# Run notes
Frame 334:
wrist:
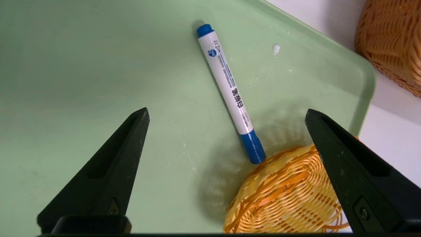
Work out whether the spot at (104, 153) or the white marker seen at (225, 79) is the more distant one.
The white marker seen at (225, 79)
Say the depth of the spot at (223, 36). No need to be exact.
199 millimeters
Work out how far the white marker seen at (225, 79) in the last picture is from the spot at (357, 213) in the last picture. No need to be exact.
140 millimeters
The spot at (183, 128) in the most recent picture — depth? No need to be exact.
201 millimeters
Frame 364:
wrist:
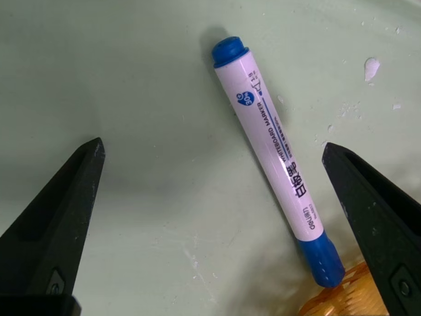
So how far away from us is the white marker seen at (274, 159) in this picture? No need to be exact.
137 millimeters
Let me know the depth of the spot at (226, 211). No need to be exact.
152 millimeters
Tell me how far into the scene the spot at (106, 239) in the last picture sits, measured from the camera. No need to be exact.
135 millimeters
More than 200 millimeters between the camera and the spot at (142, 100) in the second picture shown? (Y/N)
N
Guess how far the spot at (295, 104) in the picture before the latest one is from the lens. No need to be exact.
244 millimeters
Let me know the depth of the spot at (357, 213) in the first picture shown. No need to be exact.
80 millimeters
